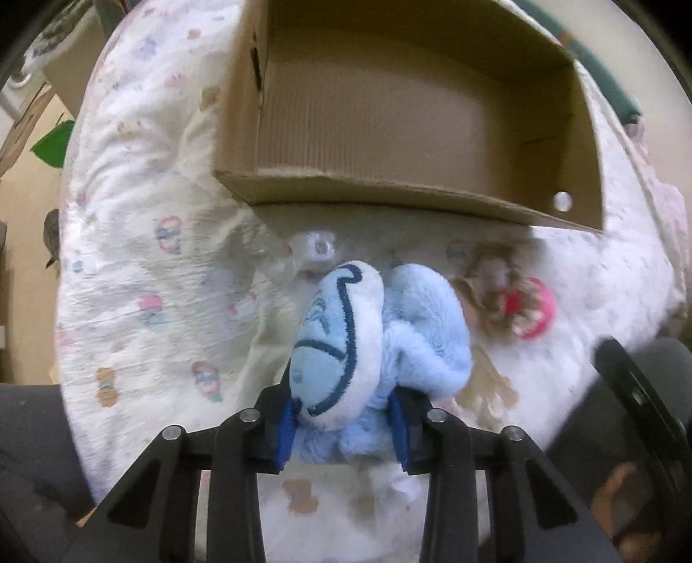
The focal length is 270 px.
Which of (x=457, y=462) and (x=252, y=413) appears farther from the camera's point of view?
(x=252, y=413)

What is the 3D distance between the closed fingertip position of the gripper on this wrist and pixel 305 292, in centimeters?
5.4

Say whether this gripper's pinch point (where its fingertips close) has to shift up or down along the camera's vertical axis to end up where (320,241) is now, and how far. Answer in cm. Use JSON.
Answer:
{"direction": "up", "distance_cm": 6.9}

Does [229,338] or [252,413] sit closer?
[252,413]

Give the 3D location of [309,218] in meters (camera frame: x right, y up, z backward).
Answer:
(-0.022, 0.049, -0.168)

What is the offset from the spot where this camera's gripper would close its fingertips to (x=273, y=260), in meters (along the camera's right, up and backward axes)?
(-0.043, 0.056, -0.029)

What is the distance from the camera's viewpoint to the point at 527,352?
0.19 metres

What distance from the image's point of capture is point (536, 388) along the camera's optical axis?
6.78 inches

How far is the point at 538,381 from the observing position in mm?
175

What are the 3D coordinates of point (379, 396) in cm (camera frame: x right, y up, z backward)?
(1.4, -3.7, -9.2)

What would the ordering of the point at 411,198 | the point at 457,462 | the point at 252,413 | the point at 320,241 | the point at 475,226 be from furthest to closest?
the point at 475,226
the point at 320,241
the point at 411,198
the point at 252,413
the point at 457,462

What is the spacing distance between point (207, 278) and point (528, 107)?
0.35 m

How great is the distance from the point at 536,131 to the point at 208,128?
0.32m

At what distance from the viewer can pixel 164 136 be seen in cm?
15.7

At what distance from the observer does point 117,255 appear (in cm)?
13.2

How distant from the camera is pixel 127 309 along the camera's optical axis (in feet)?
0.45

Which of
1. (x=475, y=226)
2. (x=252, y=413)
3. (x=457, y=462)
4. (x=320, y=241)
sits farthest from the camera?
(x=475, y=226)

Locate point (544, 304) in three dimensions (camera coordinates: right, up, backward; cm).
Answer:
(14.9, -0.7, -15.6)

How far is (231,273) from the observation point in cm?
15.1

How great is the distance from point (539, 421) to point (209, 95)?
39.6 cm

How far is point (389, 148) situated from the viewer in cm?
18.4

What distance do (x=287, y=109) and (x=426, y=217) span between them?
0.14 m

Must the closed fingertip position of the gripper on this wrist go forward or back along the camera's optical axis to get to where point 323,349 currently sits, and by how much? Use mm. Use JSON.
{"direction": "back", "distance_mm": 44}

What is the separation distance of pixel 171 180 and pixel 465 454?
8.80 inches

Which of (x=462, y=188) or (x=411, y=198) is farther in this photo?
(x=462, y=188)

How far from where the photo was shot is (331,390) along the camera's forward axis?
3.15 inches

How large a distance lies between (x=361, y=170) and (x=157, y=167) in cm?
16.4
